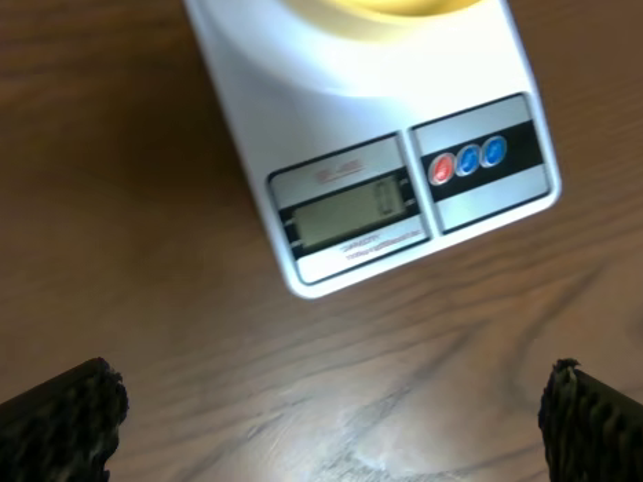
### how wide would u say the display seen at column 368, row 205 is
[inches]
0.8 in

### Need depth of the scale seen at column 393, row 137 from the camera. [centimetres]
21.4 cm

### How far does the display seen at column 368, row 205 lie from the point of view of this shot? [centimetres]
21.3 cm

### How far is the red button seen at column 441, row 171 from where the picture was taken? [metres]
0.220 m

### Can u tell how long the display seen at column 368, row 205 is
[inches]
2.0 in

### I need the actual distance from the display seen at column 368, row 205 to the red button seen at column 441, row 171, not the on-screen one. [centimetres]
4.1 cm

